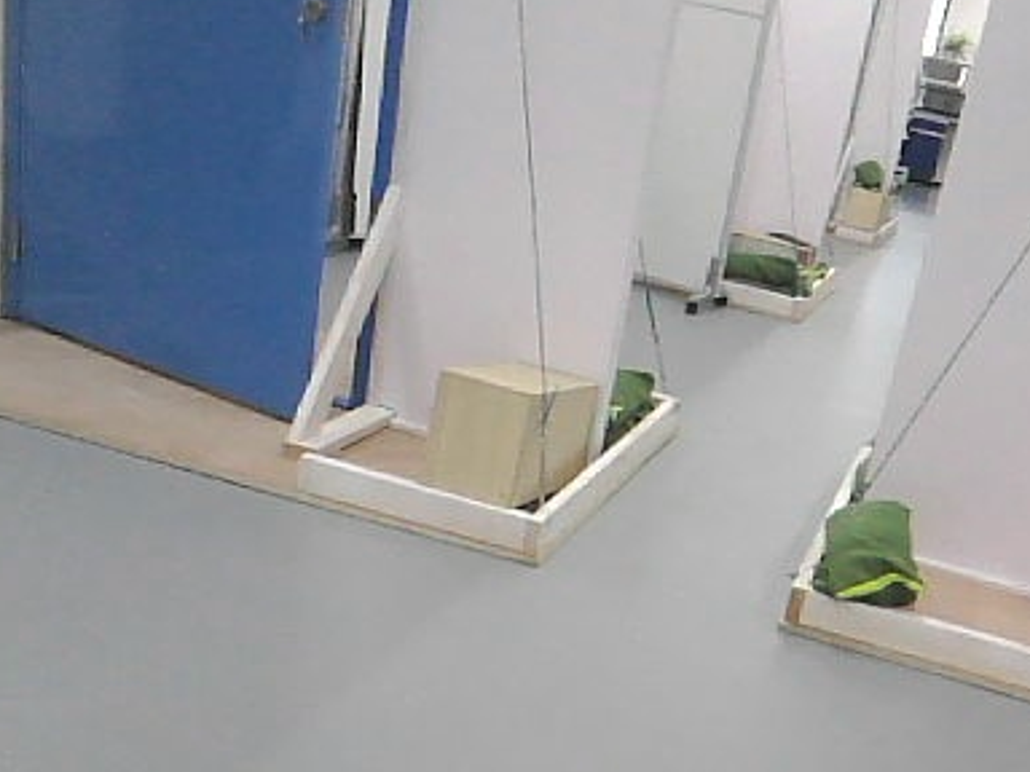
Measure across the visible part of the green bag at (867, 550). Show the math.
Real span ≈ 17.8 cm
Endpoints: (825, 544), (912, 558)
Span in pixels = √((912 - 825)² + (558 - 544)²) = 88 px
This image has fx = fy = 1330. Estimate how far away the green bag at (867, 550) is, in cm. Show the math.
Distance from the camera = focal length · real span / span in pixels = 1330 · 17.8 / 88 = 269.0 cm
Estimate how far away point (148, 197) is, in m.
3.160
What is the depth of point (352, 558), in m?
2.565
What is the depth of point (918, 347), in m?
2.940
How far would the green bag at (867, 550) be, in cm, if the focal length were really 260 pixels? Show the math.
Distance from the camera = focal length · real span / span in pixels = 260 · 17.8 / 88 = 52.6 cm
